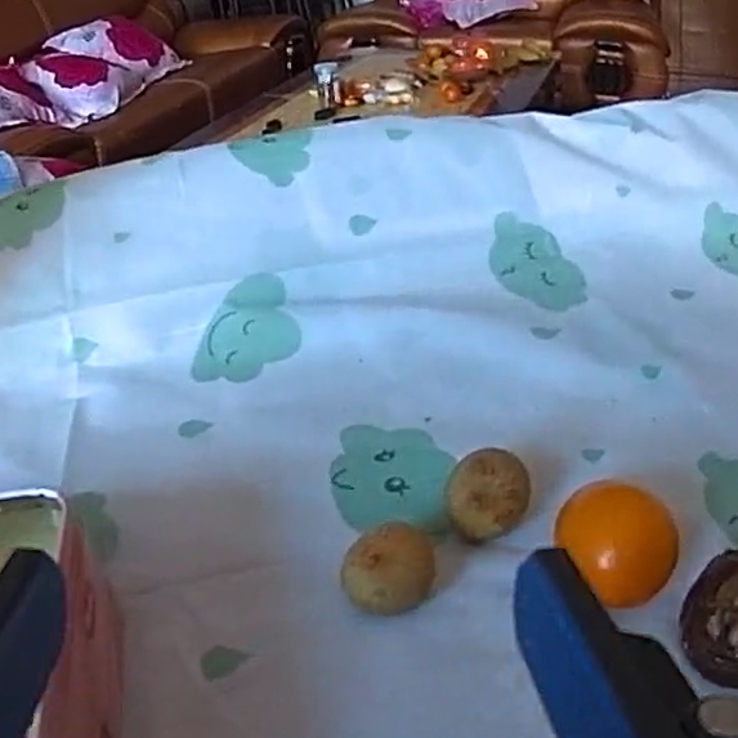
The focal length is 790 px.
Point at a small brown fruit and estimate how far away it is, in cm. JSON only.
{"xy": [390, 567], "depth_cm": 20.5}
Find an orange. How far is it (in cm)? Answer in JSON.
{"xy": [620, 537], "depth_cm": 19.0}
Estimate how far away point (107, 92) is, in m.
2.513
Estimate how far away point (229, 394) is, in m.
0.321
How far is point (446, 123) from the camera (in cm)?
40.4
